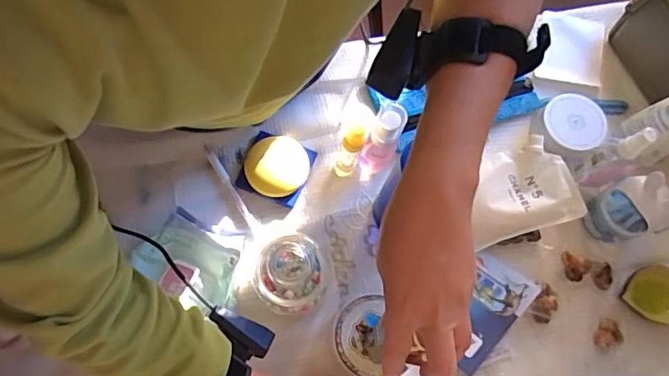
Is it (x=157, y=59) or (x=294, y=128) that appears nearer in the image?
(x=157, y=59)

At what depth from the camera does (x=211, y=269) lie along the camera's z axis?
586 millimetres

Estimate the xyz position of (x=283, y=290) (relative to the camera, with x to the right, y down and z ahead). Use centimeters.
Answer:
(-5.8, 11.5, 56.6)

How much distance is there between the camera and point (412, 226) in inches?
13.74

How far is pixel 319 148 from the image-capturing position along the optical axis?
65.8cm

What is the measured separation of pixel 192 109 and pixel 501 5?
0.760 feet

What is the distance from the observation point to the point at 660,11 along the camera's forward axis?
676mm

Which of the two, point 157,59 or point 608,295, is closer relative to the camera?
point 157,59

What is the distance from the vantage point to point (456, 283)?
0.354 m

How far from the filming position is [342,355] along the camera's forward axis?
0.523 metres

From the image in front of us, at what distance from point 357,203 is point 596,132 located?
0.307 metres

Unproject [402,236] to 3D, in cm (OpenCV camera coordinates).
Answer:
(4.6, 3.4, 35.4)

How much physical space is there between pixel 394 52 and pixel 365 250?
290mm

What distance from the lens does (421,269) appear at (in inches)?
13.73

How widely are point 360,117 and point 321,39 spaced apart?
0.330 metres

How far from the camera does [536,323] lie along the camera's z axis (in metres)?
0.617

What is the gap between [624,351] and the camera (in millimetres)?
610

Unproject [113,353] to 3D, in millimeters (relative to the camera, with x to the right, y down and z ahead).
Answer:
(-168, 127, 372)

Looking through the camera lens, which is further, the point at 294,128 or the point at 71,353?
the point at 294,128

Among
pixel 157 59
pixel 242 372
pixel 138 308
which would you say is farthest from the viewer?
pixel 242 372

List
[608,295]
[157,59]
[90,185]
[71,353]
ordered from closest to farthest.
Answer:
[157,59], [90,185], [71,353], [608,295]

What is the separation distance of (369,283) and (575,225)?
0.878ft

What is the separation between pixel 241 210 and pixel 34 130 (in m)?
0.399
